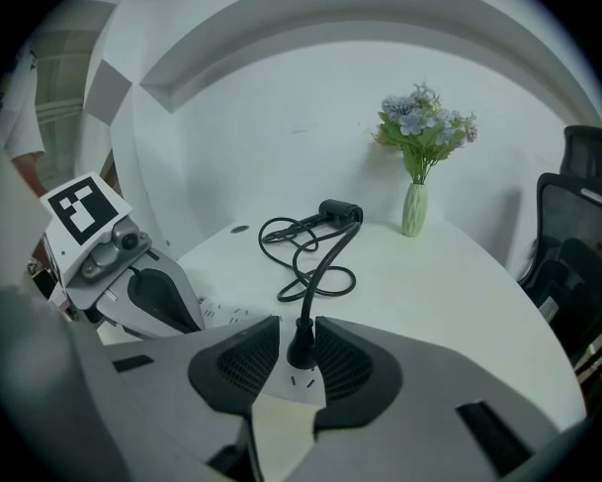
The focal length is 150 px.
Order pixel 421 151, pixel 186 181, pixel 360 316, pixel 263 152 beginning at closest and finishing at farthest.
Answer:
1. pixel 360 316
2. pixel 421 151
3. pixel 263 152
4. pixel 186 181

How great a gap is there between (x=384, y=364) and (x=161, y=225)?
2.610 feet

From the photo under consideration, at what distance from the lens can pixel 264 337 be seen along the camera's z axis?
3.22 inches

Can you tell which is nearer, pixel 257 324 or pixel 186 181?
pixel 257 324

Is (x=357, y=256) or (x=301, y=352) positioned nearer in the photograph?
(x=301, y=352)

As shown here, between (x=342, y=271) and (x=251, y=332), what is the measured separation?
20.5 cm

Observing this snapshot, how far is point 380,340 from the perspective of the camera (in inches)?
2.40

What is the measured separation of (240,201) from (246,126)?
0.279 m

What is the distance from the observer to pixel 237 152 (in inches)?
18.71

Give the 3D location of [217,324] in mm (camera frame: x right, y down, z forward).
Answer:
(-98, 98, 150)

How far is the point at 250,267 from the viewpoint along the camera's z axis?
0.300 metres

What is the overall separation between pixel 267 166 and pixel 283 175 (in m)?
0.065

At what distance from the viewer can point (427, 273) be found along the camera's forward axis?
211mm

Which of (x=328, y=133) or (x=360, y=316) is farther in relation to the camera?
(x=328, y=133)

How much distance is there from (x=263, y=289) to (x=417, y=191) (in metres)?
0.375

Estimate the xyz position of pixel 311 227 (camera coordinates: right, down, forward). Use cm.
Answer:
(3.0, -3.8, 40.9)

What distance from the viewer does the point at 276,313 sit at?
18.9cm

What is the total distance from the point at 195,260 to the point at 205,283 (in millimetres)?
131

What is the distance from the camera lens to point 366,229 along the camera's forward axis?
0.397 m

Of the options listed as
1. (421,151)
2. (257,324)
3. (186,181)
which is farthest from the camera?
(186,181)

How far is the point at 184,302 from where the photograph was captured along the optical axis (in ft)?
0.408

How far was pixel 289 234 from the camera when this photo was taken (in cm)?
38.3

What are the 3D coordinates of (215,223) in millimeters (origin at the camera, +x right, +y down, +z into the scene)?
(-405, -85, 645)
